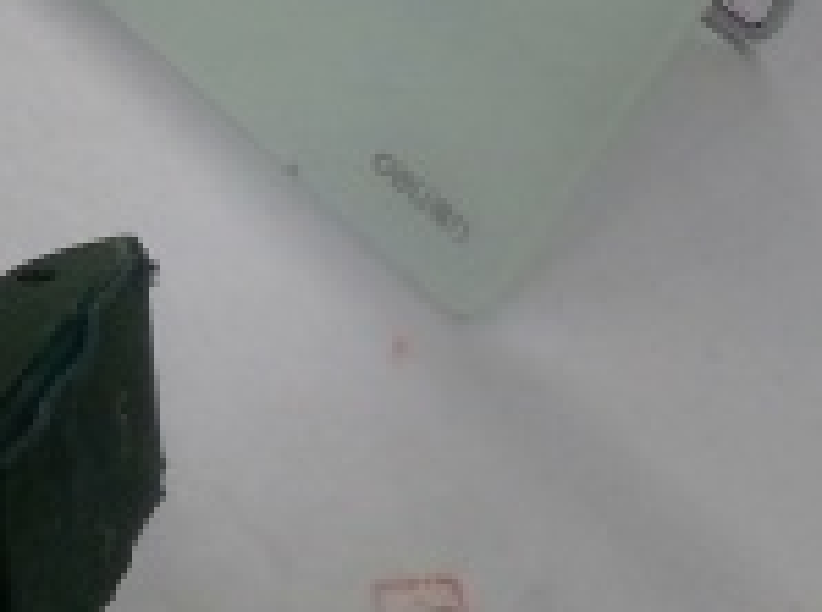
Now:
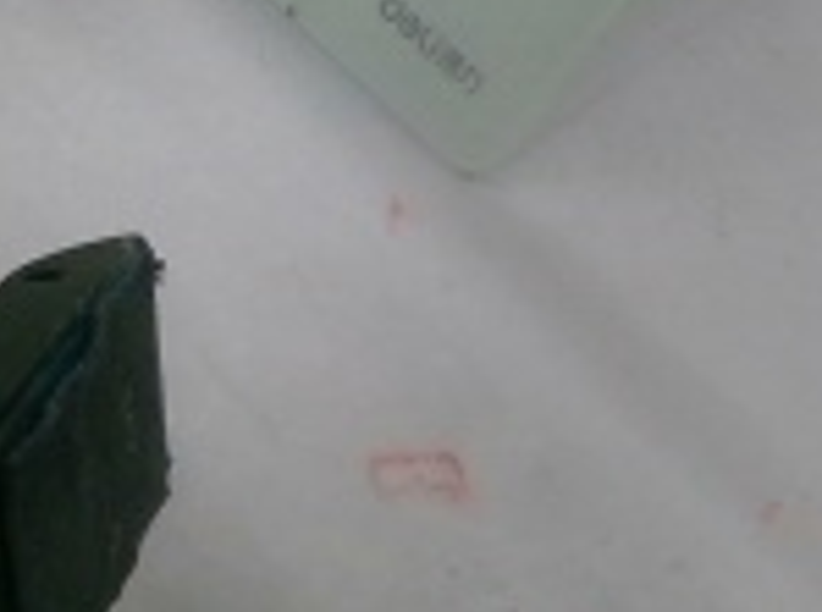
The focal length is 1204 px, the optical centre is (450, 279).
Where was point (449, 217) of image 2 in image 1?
[450, 351]
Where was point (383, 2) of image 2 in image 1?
[377, 158]
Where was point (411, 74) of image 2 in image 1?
[411, 219]
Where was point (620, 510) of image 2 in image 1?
out of view
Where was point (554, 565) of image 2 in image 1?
out of view
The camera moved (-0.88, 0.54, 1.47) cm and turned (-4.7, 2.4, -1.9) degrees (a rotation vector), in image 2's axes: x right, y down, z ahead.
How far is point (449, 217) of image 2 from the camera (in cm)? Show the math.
Match in image 1: (450, 351)
Lens distortion: small
Corrected for the turn = (450, 351) rotated by (4.7, -2.4, 1.9) degrees = (399, 251)
Shift in x = 399 - 449 = -50 px
Pixels from centre = 399 - 450 = -51 px
Depth = (focal length × move right - pixels from centre × move ahead) / shift = (1204 × (-0.88) - (-51) × 1.47) / (-50) = (-1059.52 - (-74.97)) / (-50) = -984.55 / (-50) = 19.7 cm
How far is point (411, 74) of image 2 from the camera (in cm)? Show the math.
Match in image 1: (411, 219)
Lens distortion: small
Corrected for the turn = (411, 219) rotated by (4.7, -2.4, 1.9) degrees = (364, 117)
Shift in x = 364 - 411 = -47 px
Pixels from centre = 364 - 450 = -86 px
Depth = (focal length × move right - pixels from centre × move ahead) / shift = (1204 × (-0.88) - (-86) × 1.47) / (-47) = (-1059.52 - (-126.42)) / (-47) = -933.1 / (-47) = 19.9 cm
